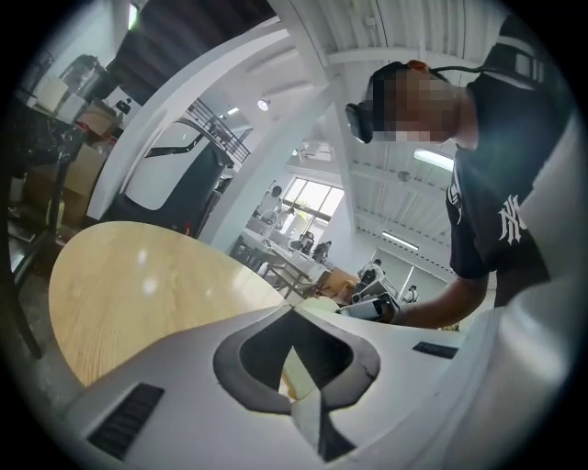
### How far back from the lens is point 410,206 in m?
The distance between the camera and point 410,206 comes out to 2.12 m.

### camera to point 300,261 distance pls
In m, please.
Point 300,261 is at a depth of 1.02 m.

### What is the depth value of point 390,160 in m?
Point 390,160 sits 1.58 m from the camera.

### I'd like the distance from the camera to point 249,146. In m, please.
The distance between the camera and point 249,146 comes out to 5.09 m.

